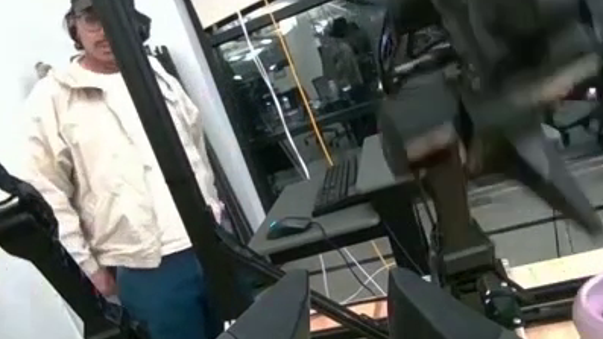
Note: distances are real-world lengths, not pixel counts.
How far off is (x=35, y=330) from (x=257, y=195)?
181.0 centimetres

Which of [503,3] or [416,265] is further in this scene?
[416,265]

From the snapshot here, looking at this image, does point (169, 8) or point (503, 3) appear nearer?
point (503, 3)

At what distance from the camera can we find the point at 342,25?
3.745m

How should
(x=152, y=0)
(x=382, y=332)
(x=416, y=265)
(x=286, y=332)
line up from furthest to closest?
1. (x=152, y=0)
2. (x=416, y=265)
3. (x=382, y=332)
4. (x=286, y=332)

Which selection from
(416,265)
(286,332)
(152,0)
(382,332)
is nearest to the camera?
(286,332)

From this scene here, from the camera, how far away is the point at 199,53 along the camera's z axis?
152.22 inches

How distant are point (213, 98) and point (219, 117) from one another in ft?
0.519

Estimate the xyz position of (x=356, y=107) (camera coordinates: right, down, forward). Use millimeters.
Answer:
(424, -477, 3858)

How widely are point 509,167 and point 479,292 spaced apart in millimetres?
480

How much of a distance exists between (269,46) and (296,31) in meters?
0.239

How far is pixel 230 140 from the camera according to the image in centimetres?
393.3

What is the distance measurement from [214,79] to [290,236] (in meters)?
2.861

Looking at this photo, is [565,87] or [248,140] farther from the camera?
[248,140]

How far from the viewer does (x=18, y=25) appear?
8.778 feet

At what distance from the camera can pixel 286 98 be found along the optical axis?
12.800 ft

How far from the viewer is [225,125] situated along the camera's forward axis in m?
3.931

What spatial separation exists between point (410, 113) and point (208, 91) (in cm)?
374.1

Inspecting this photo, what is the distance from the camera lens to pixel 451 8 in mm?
287

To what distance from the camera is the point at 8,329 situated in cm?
325.5

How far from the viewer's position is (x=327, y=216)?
132.8 cm

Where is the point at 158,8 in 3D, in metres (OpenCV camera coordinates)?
(-1.072, -1.204, 3.793)

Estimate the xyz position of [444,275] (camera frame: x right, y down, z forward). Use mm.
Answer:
(198, 148, 673)
